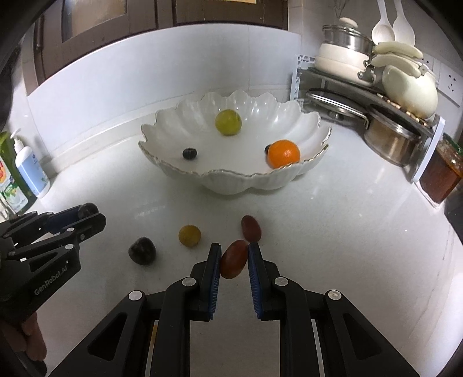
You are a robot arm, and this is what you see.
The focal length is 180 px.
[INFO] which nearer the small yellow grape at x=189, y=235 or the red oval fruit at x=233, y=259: the red oval fruit
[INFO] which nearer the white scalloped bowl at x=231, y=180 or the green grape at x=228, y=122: the white scalloped bowl
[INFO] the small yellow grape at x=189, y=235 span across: 0.023 metres
